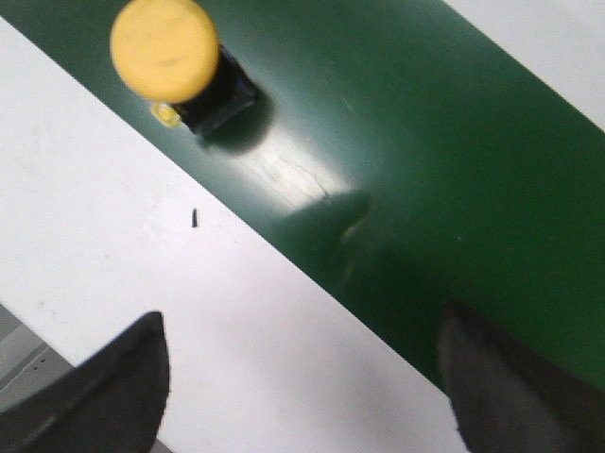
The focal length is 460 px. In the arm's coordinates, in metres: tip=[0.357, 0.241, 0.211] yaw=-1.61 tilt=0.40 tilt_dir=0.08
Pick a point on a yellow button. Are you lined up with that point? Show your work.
Yellow button: at (164, 40)
Spot straight below the gripper: (321, 288)
Error right in the image ≈ -0.041 m
Error up in the image ≈ 0.085 m
Image right, in the arm's axes = (cos(yaw), sin(yaw)) = (cos(-1.61), sin(-1.61)) = (-0.039, -0.999)
Image up, in the arm's axes = (-sin(yaw), cos(yaw)) = (0.999, -0.039)
Move = error right × image right + error up × image up = -0.041 × (-0.039, -0.999) + 0.085 × (0.999, -0.039) = (0.087, 0.038) m
New position = tip + move = (0.357, 0.241) + (0.087, 0.038) = (0.444, 0.279) m
Length of the move = √(0.087² + 0.038²) = 0.095 m
Lined up (within 0.02 m)? 0.095 ≥ 0.02, so no
